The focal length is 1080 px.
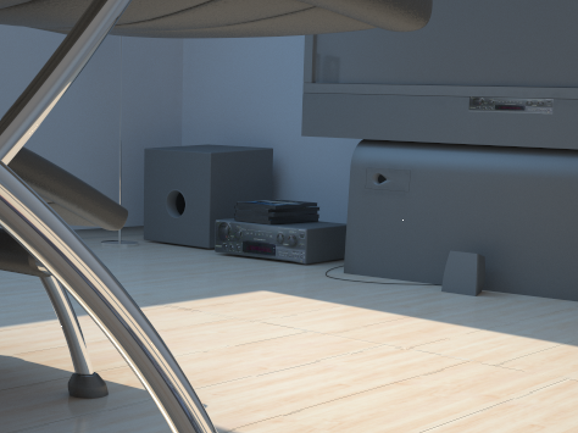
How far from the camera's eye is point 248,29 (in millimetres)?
1323

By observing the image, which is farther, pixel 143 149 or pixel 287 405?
pixel 143 149

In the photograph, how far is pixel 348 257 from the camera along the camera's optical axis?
13.1ft

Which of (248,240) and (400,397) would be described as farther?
(248,240)

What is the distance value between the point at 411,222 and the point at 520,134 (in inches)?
19.6

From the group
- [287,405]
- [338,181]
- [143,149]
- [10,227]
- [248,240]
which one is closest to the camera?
[10,227]

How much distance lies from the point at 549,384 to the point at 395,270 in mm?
1623

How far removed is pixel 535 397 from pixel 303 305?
1171mm

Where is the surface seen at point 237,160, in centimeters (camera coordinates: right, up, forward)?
(-22, 24, 469)

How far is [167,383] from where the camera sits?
86 cm

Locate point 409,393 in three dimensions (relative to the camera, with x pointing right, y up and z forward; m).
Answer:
(0.24, -0.36, 2.16)

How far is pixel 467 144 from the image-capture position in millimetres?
3799

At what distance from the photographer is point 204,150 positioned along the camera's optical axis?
15.4 ft

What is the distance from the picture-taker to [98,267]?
793 mm

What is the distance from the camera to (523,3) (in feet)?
11.9

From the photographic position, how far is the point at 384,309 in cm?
321

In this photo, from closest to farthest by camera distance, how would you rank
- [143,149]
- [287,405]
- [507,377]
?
[287,405], [507,377], [143,149]

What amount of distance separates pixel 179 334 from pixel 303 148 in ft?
7.36

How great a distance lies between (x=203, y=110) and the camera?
523 centimetres

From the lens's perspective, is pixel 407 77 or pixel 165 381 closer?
pixel 165 381

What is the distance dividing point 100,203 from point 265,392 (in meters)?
0.49

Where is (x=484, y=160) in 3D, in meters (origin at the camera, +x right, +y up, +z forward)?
(0.67, 0.19, 3.70)

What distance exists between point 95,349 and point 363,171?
1683 mm
